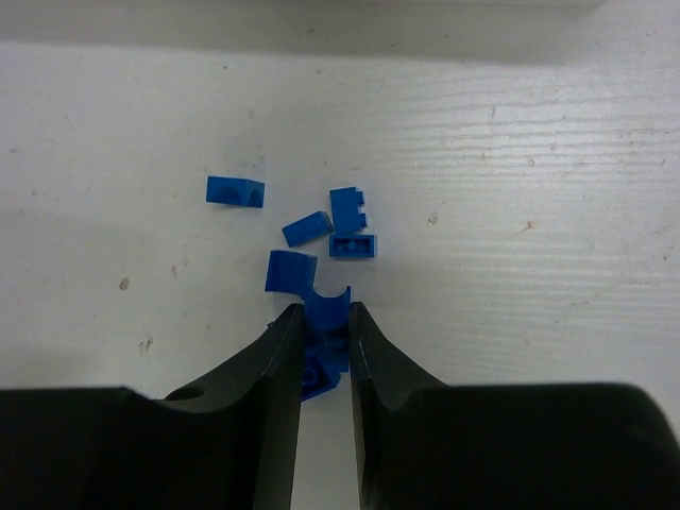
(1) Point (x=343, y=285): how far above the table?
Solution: 0.0 cm
